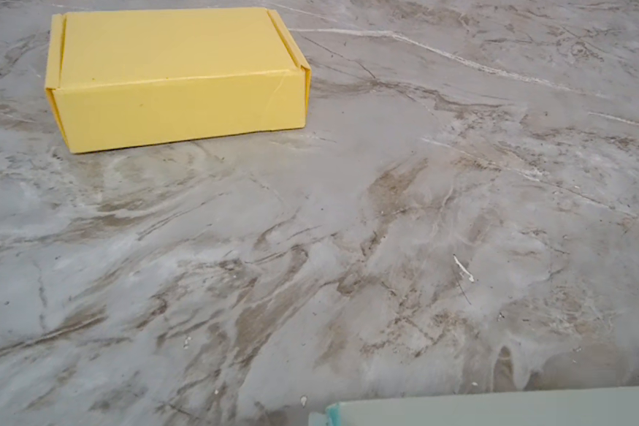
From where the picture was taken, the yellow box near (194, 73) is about 12.0 in away.
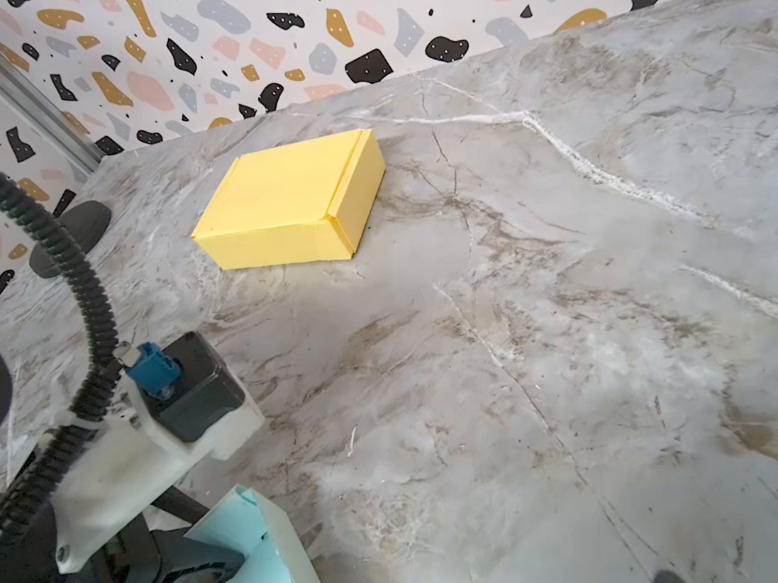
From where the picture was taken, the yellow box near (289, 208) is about 15.3 in away.
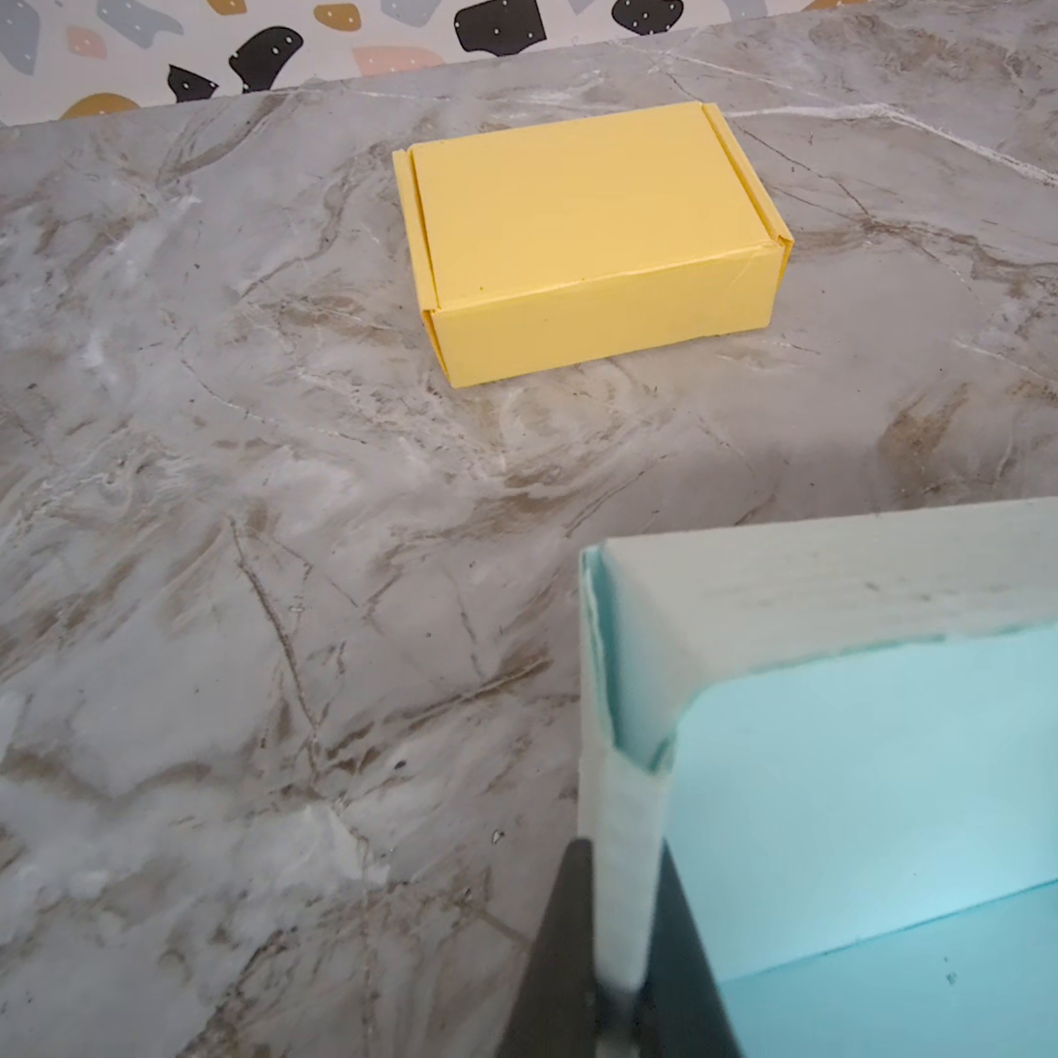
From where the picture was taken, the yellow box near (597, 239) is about 10.6 in away.
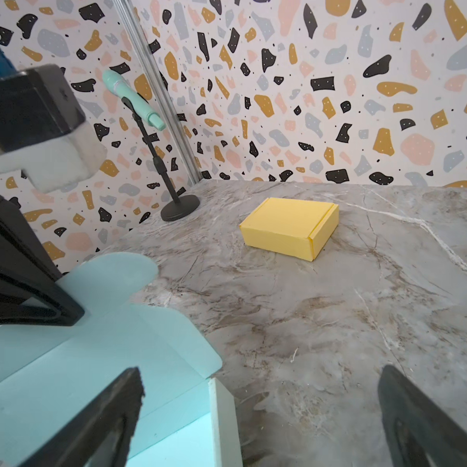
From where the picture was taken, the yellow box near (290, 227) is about 17.3 in away.
